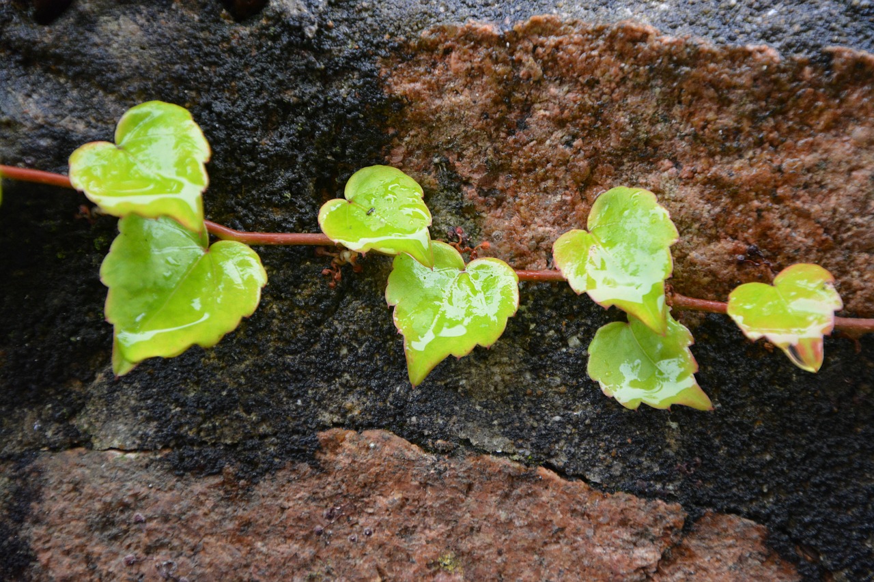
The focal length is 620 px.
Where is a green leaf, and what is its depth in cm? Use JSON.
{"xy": [174, 289], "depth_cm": 13.5}
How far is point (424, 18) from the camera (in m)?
0.15
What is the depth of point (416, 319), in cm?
14.3
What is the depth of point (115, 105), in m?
0.15
